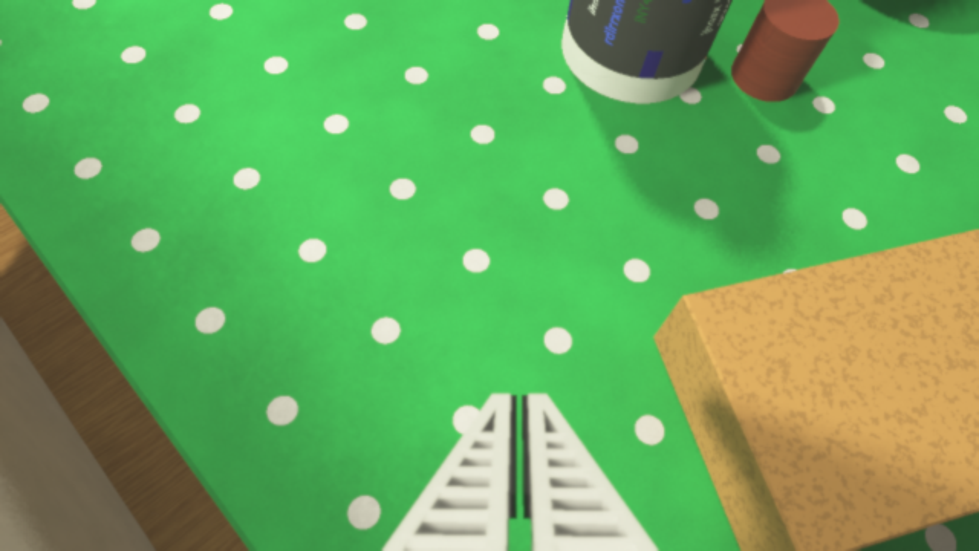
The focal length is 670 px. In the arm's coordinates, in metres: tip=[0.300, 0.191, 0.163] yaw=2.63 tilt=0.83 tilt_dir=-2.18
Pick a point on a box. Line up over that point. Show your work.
Box: at (837, 395)
Going straight down, the gripper lands at: (493, 481)
Gap right in the image ≈ 0.103 m
Gap up in the image ≈ 0.021 m
Image right, in the arm's axes = (cos(yaw), sin(yaw)) = (cos(2.63), sin(2.63)) = (-0.872, 0.490)
Image up, in the arm's axes = (-sin(yaw), cos(yaw)) = (-0.490, -0.872)
Move = gap right × image right + gap up × image up = 0.103 × (-0.872, 0.490) + 0.021 × (-0.490, -0.872) = (-0.100, 0.032) m
Goal = tip + move = (0.300, 0.191) + (-0.100, 0.032) = (0.200, 0.223) m
Length of the move = √((-0.100)² + 0.032²) = 0.105 m
Lined up before moving (within 0.02 m)? 0.105 ≥ 0.02, so no
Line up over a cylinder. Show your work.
Cylinder: at (782, 48)
Going straight down, the gripper lands at: (493, 481)
Gap right in the image ≈ 0.120 m
Gap up in the image ≈ 0.177 m
Image right, in the arm's axes = (cos(yaw), sin(yaw)) = (cos(2.63), sin(2.63)) = (-0.872, 0.490)
Image up, in the arm's axes = (-sin(yaw), cos(yaw)) = (-0.490, -0.872)
Move = gap right × image right + gap up × image up = 0.120 × (-0.872, 0.490) + 0.177 × (-0.490, -0.872) = (-0.191, -0.096) m
Goal = tip + move = (0.300, 0.191) + (-0.191, -0.096) = (0.109, 0.095) m
Length of the move = √((-0.191)² + (-0.096)²) = 0.214 m
Lined up before moving (within 0.02 m)? 0.214 ≥ 0.02, so no
